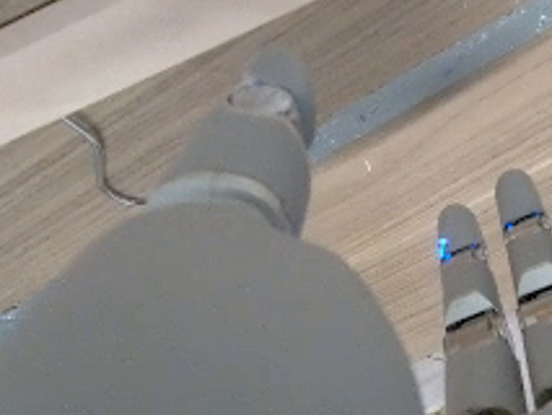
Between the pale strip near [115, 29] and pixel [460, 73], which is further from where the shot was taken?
pixel [460, 73]
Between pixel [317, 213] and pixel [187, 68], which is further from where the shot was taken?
pixel [317, 213]
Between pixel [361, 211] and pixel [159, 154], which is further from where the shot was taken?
pixel [361, 211]
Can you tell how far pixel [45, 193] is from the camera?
28.6 cm
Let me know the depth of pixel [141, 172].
28.2 cm
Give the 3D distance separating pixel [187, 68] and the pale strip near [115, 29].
3.8 cm
